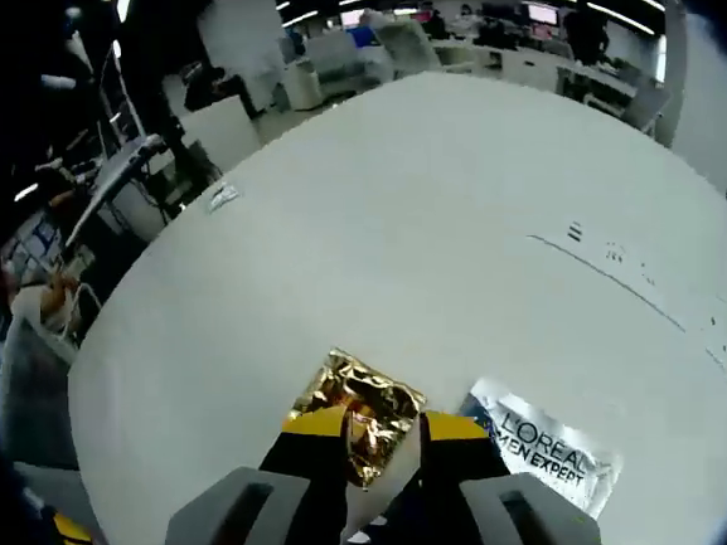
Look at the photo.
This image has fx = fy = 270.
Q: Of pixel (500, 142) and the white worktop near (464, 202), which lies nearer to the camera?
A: white worktop near (464, 202)
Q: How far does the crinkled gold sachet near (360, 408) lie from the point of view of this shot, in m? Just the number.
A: 0.127
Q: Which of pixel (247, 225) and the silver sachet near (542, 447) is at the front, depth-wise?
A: silver sachet near (542, 447)
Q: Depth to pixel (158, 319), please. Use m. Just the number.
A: 0.220
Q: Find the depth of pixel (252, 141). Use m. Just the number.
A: 1.549
